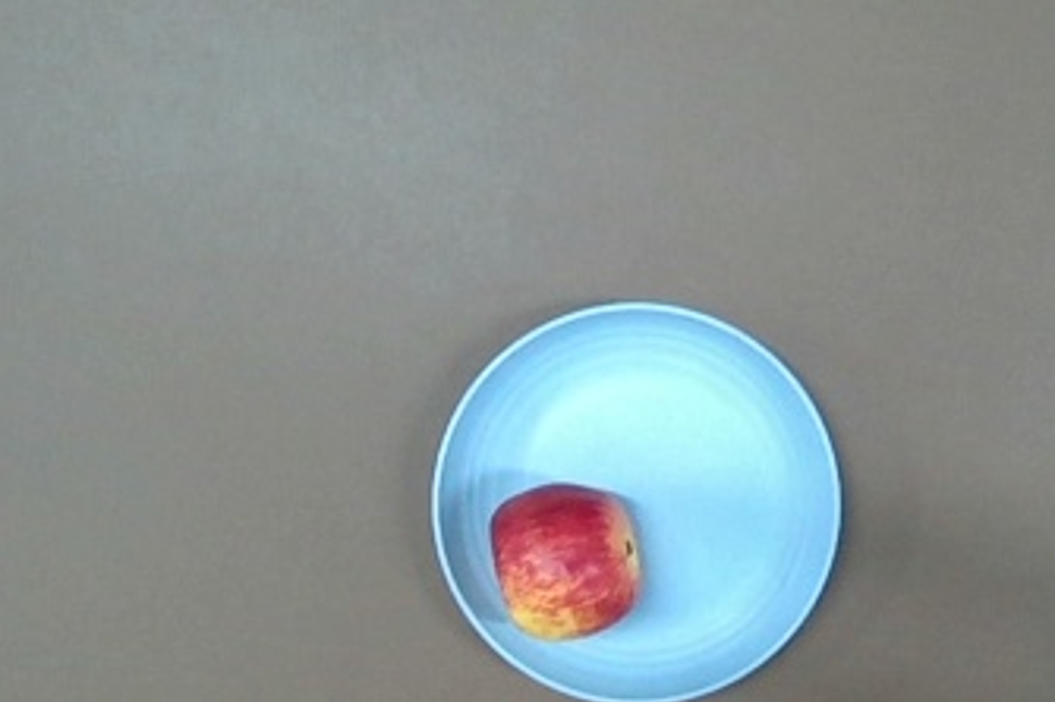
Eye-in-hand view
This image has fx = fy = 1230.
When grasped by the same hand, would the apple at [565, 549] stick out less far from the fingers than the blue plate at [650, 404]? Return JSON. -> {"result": "yes"}
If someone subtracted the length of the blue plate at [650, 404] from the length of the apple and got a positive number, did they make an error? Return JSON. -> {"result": "yes"}
